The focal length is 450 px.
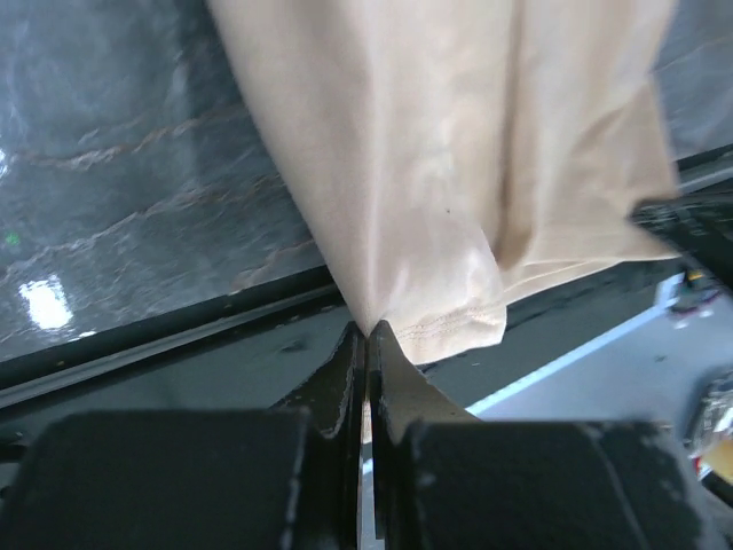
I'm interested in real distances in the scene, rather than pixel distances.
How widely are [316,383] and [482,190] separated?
0.566ft

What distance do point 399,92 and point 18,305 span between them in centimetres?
15.9

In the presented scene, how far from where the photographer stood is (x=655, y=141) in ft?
0.899

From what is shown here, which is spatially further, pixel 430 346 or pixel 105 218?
pixel 430 346

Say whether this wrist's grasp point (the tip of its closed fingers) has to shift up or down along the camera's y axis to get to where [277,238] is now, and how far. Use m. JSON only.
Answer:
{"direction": "up", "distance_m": 0.035}

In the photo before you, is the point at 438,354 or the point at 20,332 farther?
the point at 438,354

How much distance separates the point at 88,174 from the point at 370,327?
0.108 metres

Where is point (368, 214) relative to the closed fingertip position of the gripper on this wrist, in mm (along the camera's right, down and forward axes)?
(0, -41, 15)

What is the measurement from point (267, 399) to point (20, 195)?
13.3 cm

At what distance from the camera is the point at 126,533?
0.094ft

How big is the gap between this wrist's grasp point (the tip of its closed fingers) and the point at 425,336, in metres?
0.045

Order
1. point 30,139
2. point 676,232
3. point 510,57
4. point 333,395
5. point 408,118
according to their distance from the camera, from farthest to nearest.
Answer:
point 676,232, point 510,57, point 408,118, point 30,139, point 333,395

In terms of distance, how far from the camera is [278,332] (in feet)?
0.699

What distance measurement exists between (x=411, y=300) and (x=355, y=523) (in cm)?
10.8

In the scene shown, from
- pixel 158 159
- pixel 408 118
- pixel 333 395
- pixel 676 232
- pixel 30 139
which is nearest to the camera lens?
pixel 333 395

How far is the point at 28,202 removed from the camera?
144 mm

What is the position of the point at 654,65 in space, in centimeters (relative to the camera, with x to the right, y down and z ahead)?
(17.8, -13.3, 28.1)

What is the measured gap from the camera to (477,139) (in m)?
0.223

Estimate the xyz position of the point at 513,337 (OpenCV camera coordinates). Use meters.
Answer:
(0.097, 0.042, 0.310)

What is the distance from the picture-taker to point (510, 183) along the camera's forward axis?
241mm

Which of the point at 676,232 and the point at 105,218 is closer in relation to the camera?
the point at 105,218

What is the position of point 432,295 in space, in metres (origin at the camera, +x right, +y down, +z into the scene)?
(0.023, 0.007, 0.178)

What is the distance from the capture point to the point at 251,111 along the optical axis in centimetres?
15.9

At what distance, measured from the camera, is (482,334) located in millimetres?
200

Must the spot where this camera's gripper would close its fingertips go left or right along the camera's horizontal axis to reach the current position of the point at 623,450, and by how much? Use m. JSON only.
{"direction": "right", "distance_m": 0.020}

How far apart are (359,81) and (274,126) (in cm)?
3.3

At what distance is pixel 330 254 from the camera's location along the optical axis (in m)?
0.166
